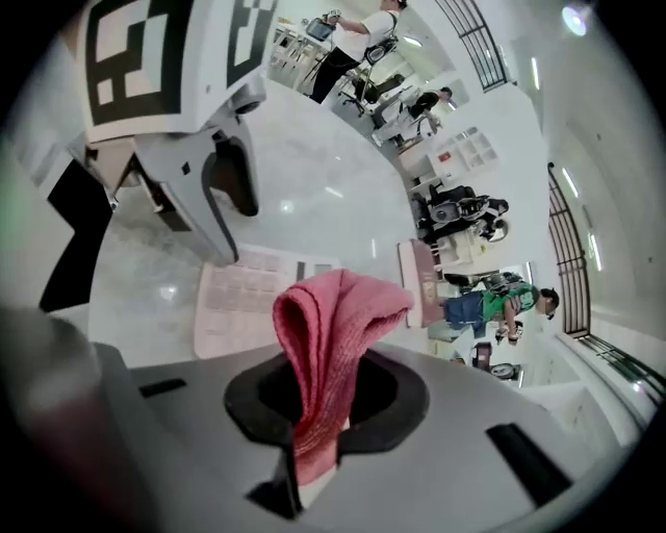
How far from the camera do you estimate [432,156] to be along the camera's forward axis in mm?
2550

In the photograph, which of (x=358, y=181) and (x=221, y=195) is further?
(x=358, y=181)

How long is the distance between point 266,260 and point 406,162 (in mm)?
3916

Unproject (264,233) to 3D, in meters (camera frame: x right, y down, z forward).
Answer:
(-0.085, -0.034, 0.188)

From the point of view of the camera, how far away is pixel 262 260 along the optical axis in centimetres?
16.2

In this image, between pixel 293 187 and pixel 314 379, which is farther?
pixel 293 187

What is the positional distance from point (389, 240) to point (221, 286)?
362 mm

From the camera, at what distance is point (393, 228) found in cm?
41.3

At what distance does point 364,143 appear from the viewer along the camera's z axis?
43.8 cm

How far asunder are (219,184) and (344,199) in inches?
8.80

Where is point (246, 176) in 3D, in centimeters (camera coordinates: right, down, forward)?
(-8.9, -8.8, 14.0)

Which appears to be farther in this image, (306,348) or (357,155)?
(357,155)

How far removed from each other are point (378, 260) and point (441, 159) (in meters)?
4.027

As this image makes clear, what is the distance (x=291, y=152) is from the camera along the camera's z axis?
9.53 inches

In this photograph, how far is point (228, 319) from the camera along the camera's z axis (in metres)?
0.131

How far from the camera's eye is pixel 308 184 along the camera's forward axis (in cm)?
25.0

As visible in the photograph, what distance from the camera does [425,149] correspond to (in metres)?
2.582

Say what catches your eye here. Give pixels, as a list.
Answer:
- red cloth [328, 324]
